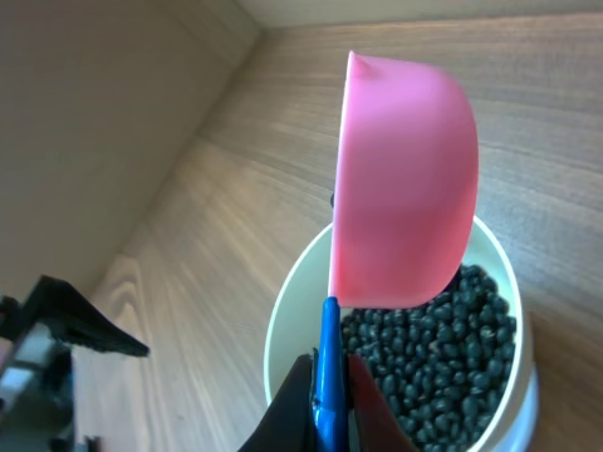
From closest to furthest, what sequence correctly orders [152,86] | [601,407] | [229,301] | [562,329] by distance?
[601,407], [562,329], [229,301], [152,86]

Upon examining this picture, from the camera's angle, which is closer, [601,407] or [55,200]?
[601,407]

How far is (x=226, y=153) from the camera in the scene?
736mm

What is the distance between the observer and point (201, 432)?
453 mm

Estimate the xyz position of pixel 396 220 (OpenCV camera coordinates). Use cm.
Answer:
(2.3, -0.1, 9.8)

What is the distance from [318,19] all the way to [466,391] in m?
0.641

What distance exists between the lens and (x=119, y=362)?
2.240 feet

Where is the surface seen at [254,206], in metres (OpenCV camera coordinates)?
(-0.065, -0.027, 0.583)

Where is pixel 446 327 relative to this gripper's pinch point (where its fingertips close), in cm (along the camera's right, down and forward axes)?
(8.0, 2.6, 14.2)

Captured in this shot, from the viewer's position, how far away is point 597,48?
11.97 inches

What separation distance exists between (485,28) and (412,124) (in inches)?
15.34

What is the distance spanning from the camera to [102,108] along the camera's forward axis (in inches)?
31.88

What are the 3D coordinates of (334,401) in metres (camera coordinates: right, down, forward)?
(0.006, 0.030, 0.070)

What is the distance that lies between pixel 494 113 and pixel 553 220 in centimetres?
12.3

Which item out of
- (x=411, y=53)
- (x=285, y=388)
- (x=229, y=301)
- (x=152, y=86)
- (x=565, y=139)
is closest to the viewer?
(x=285, y=388)

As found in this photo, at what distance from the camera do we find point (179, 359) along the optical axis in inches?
21.73

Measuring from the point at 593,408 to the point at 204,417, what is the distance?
0.383 metres

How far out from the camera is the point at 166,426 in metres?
0.508

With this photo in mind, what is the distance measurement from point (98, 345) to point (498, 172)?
1.102ft

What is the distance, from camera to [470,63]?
0.398 m

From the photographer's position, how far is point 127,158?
2.821ft

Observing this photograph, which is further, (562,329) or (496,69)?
(496,69)

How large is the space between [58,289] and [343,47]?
19.58 inches

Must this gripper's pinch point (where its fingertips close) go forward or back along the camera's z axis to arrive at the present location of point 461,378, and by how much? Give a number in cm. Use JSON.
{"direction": "forward", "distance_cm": 13.1}

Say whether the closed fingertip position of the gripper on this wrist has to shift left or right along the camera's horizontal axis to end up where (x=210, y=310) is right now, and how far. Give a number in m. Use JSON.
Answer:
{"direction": "left", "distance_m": 0.126}

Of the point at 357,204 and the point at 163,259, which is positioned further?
the point at 163,259

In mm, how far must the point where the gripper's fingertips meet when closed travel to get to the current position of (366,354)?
192
